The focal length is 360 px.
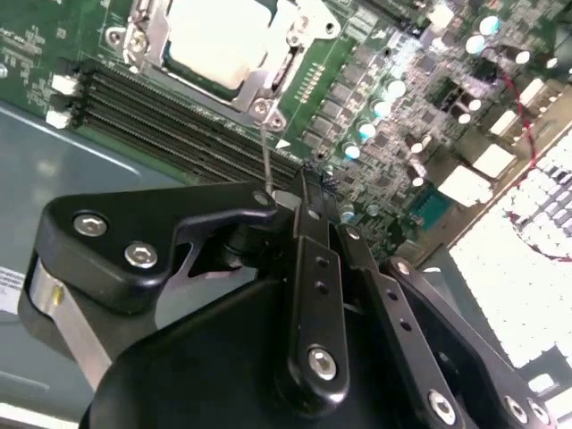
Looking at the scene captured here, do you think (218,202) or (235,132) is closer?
(218,202)

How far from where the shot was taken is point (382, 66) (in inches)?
7.24

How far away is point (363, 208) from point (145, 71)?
0.496 ft

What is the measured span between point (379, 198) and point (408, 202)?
19 millimetres

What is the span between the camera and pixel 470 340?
0.094m

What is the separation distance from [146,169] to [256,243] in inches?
5.38

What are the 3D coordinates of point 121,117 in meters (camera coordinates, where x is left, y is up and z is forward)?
(0.092, 0.054, 0.200)

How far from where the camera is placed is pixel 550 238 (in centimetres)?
15.1

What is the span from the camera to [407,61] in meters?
0.183

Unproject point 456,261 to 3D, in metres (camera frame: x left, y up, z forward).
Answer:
(-0.094, -0.027, 0.193)

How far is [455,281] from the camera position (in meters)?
0.187

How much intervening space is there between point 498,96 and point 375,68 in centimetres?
6.9

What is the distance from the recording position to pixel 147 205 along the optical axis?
8.5 centimetres

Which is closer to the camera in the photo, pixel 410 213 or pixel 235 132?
pixel 235 132

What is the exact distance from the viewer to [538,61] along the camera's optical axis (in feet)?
0.577

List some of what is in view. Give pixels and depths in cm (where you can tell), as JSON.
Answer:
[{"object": "silver cpu cover", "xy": [151, 31], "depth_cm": 17.2}, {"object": "thin wire locking lever", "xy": [265, 153]}]

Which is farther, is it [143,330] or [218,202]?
[218,202]

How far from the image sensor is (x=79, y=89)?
18.2 cm
